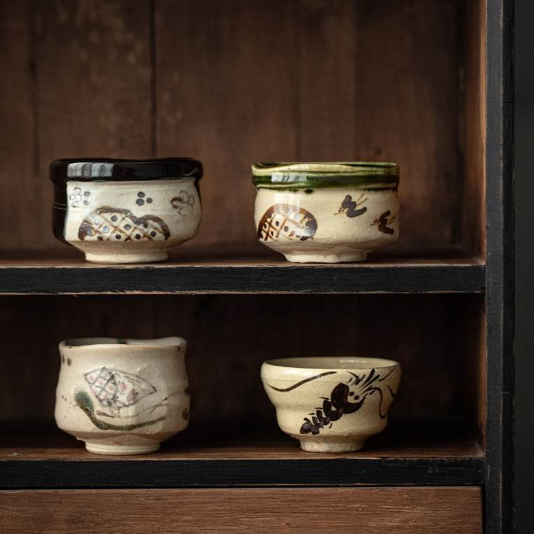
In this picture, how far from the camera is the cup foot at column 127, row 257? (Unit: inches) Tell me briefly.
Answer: Somewhere near 37.3 in.
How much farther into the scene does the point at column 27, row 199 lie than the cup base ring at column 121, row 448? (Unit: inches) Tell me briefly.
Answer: 6.3 in more distance.
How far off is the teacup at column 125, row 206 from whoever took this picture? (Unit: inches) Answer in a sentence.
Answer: That's 36.7 in.
